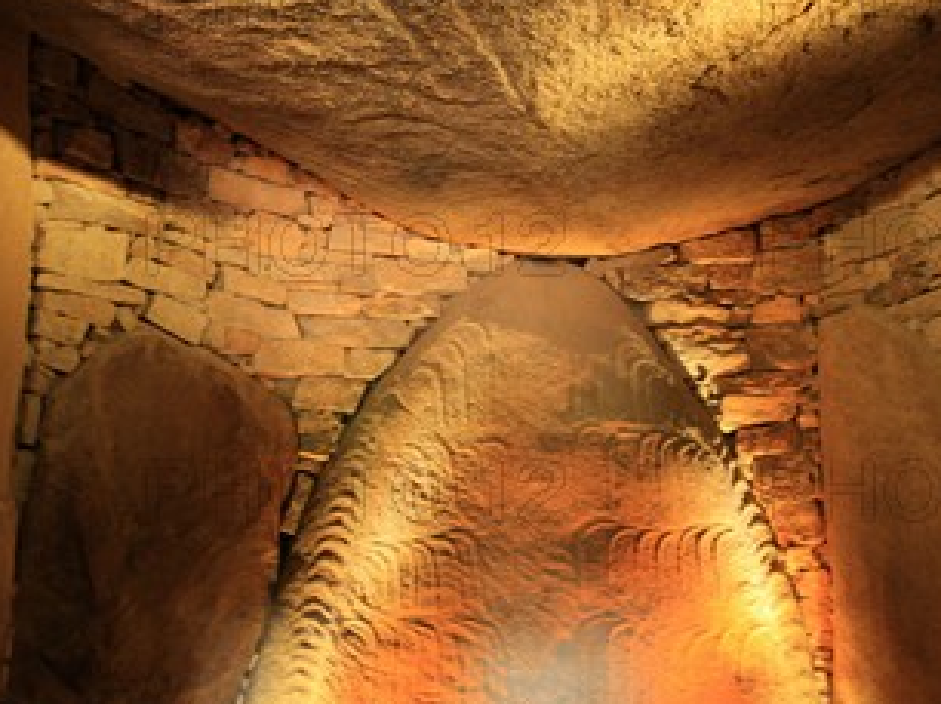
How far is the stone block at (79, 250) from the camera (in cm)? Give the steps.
Edge pixels: (39, 244), (128, 257)
Physical size ~ 30.4 cm
Size in pixels = sqrt((128 - 39)**2 + (257 - 244)**2) = 90 px
Focal length ~ 970 px
Depth = focal length * physical size / size in pixels = 970 * 30.4 / 90 = 327.6 cm
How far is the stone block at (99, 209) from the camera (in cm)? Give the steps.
Edge pixels: (38, 195), (158, 213)
Physical size ~ 42.1 cm
Size in pixels = sqrt((158 - 38)**2 + (213 - 195)**2) = 121 px
Depth = focal length * physical size / size in pixels = 970 * 42.1 / 121 = 337.5 cm
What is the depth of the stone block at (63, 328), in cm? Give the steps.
Edge pixels: (34, 320), (86, 335)
Physical size ~ 17.7 cm
Size in pixels = sqrt((86 - 34)**2 + (335 - 320)**2) = 54 px
Depth = focal length * physical size / size in pixels = 970 * 17.7 / 54 = 317.9 cm
